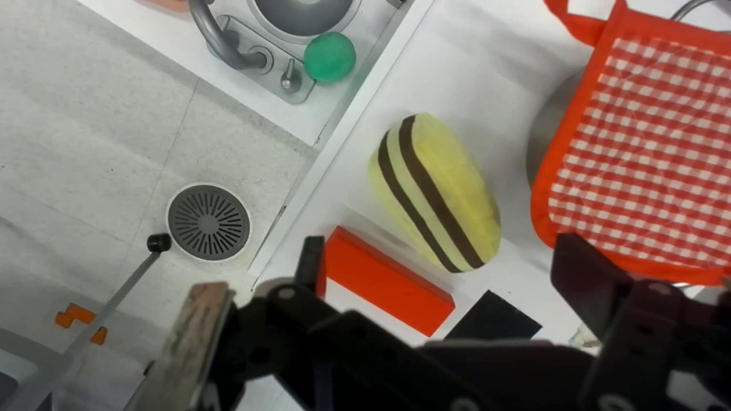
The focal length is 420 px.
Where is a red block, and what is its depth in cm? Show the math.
Pixel: (388, 280)
Endpoints: (372, 304), (397, 263)
Apparent size = sqrt((397 - 372)**2 + (304 - 263)**2) = 48 px
Actual size ~ 3.2 cm
Depth = focal length * actual size / apparent size = 420 * 3.2 / 48 = 28.0 cm
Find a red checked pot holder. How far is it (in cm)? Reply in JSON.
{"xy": [645, 153], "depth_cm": 19.2}
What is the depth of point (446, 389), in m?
0.072
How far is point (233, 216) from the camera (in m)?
1.163
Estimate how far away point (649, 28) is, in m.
0.172
